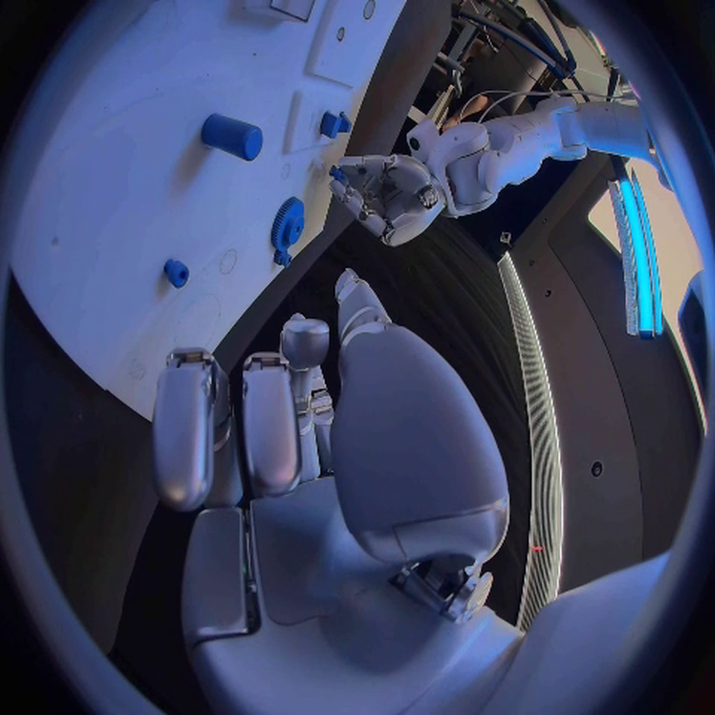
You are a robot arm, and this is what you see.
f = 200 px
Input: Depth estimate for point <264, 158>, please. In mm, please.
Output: 139 millimeters
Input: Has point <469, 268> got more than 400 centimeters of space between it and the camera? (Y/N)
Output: N
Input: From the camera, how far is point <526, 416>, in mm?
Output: 1236 millimeters
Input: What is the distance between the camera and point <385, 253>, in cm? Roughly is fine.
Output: 114 centimeters
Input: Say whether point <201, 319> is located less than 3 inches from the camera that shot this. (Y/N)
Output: N
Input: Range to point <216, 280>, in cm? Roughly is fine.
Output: 17 centimeters
